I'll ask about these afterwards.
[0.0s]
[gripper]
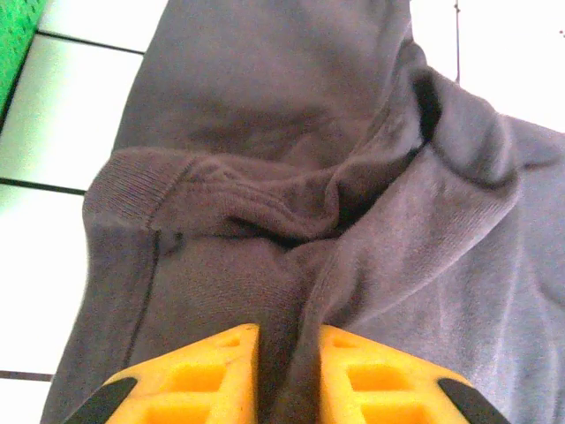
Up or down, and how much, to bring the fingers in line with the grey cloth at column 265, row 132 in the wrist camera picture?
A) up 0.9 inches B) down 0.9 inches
A
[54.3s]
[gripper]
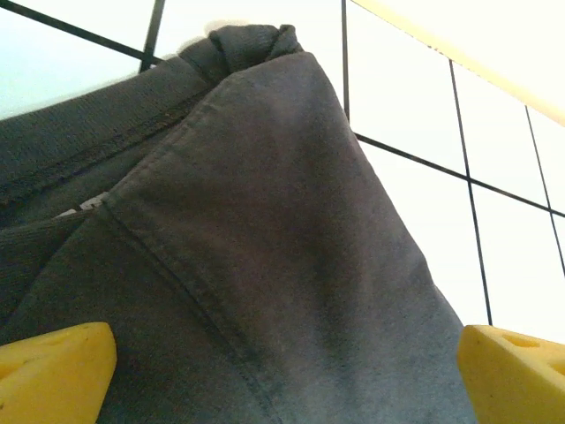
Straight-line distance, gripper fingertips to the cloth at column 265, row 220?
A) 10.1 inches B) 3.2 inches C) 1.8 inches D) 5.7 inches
C
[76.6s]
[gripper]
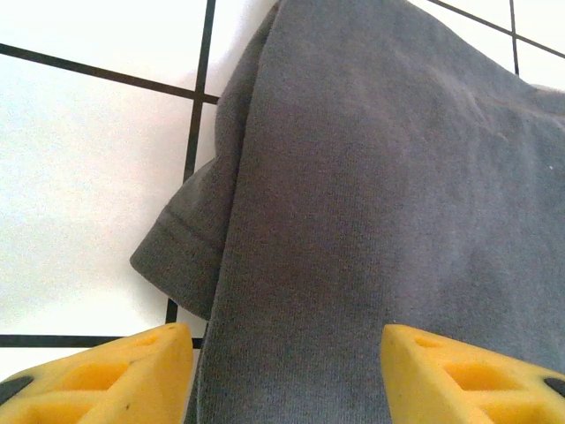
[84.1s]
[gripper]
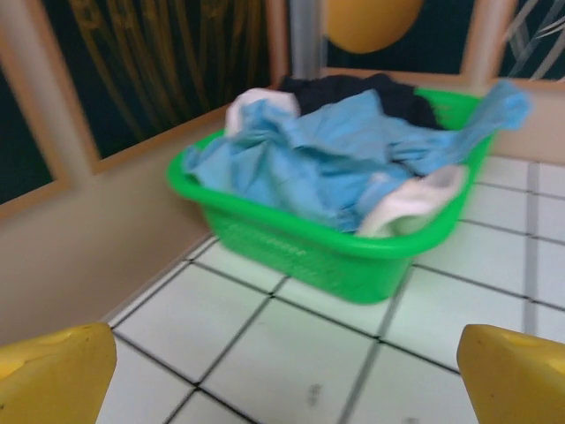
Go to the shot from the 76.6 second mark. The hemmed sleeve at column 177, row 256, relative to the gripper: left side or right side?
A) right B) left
B
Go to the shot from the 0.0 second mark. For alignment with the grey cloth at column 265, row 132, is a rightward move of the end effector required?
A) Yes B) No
B
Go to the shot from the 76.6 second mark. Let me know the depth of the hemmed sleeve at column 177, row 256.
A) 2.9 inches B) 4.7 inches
B
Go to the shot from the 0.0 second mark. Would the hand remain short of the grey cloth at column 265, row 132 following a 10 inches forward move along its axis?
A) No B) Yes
A
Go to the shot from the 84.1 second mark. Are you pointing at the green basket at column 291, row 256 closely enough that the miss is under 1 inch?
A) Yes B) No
B
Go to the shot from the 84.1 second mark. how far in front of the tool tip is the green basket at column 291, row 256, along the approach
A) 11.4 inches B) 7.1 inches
B
